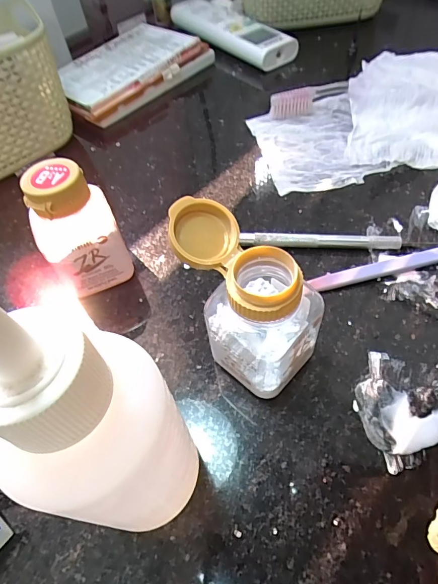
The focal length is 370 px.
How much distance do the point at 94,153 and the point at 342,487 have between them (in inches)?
11.83

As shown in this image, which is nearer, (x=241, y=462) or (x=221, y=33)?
(x=241, y=462)

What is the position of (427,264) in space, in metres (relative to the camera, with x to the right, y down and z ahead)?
(0.121, -0.016, 0.217)

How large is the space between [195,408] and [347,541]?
8.2 cm

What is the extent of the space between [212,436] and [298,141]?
238 millimetres

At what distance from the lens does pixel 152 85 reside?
1.169 ft

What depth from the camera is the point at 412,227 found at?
23.9 cm

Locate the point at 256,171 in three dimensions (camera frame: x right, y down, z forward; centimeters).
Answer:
(2.8, -9.1, 28.3)

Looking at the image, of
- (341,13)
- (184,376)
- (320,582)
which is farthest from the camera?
(341,13)

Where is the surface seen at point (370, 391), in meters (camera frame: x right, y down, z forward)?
(0.073, 0.048, 0.181)

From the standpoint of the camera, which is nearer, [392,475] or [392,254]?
[392,475]

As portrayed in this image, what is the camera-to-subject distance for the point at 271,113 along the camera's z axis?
32.3cm

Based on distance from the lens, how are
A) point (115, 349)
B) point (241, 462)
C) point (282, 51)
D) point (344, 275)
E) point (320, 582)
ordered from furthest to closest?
point (282, 51) > point (344, 275) > point (241, 462) > point (320, 582) > point (115, 349)

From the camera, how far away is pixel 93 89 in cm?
34.1

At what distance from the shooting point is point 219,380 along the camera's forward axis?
0.622 feet

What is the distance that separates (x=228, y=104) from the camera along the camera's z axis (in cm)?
35.0

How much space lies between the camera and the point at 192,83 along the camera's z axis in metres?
0.384

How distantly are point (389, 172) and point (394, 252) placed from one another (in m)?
0.079

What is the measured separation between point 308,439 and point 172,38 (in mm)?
401

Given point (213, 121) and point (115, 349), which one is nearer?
point (115, 349)

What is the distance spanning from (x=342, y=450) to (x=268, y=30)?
42.4 cm

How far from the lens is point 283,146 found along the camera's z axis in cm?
29.9

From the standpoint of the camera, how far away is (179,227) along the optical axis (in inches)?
6.18
